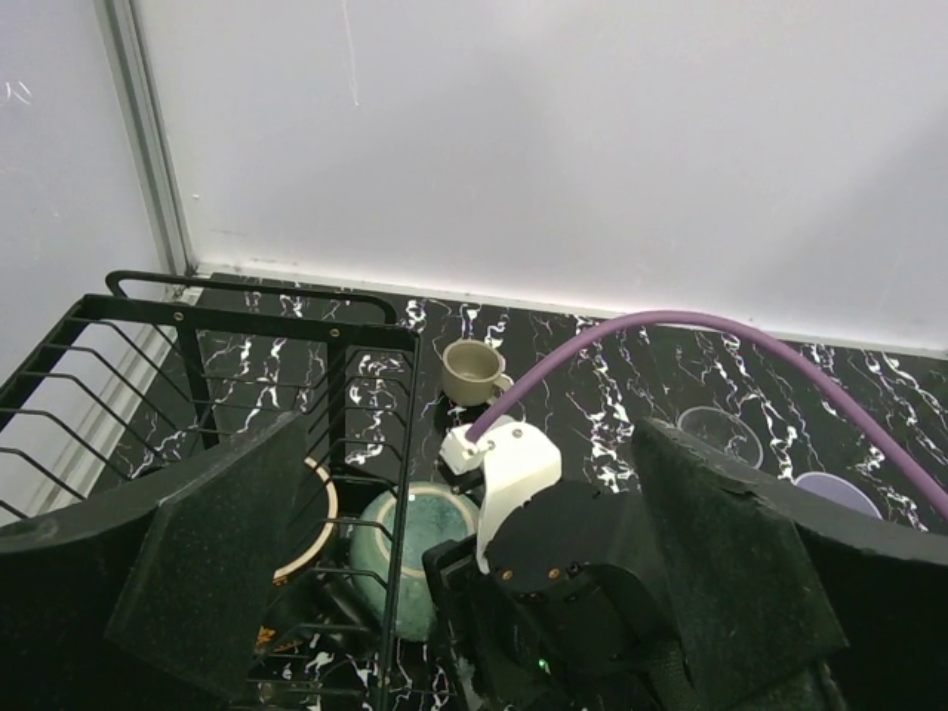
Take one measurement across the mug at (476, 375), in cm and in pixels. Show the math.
Physical size: about 7.4 cm
Edges: (476, 341), (476, 405)
Size in the image = 405 - 341 = 64 px
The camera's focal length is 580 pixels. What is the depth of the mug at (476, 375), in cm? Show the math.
Distance from the camera = focal length * physical size / size in the image = 580 * 7.4 / 64 = 67.1 cm
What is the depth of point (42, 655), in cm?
6.2
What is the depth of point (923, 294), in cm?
83.3
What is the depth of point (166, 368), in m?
0.630
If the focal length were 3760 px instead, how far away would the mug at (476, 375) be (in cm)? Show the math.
Distance from the camera = focal length * physical size / size in the image = 3760 * 7.4 / 64 = 434.8 cm
